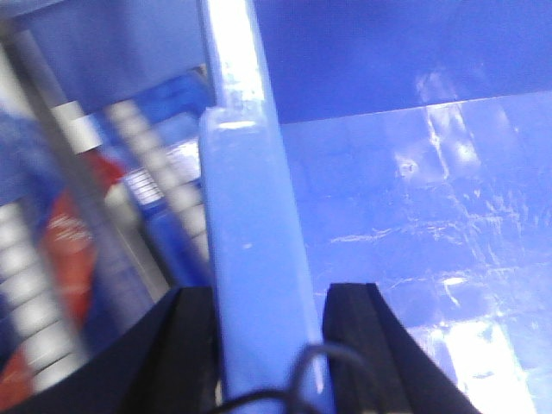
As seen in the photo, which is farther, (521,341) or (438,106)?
(438,106)

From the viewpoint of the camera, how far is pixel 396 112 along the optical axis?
329 millimetres

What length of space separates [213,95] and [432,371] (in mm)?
98

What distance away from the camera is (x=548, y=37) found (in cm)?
24.2

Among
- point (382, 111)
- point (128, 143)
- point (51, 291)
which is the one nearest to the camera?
point (382, 111)

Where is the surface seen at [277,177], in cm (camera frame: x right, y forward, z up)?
(0.3, 11.3, 0.3)

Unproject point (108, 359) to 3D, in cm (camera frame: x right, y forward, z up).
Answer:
(-2.8, 7.8, -3.1)

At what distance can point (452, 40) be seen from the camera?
0.273 m

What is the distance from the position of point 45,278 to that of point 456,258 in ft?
1.262

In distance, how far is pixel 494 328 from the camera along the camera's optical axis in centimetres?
26.8

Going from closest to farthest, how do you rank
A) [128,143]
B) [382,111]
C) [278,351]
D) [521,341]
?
[278,351], [521,341], [382,111], [128,143]

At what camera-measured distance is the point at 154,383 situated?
76 millimetres

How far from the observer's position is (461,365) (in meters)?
0.258

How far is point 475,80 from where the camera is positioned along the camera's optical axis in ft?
1.028

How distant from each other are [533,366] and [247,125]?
255 mm

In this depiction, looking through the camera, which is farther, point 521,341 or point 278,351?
point 521,341

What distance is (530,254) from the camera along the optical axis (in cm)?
28.9

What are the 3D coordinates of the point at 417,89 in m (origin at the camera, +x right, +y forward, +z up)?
(0.111, 0.314, 0.072)

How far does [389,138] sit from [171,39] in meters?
0.322

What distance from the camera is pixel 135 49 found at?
1.691 ft

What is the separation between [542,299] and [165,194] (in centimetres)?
37.9

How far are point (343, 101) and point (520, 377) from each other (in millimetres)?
208

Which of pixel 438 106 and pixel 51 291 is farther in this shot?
pixel 51 291
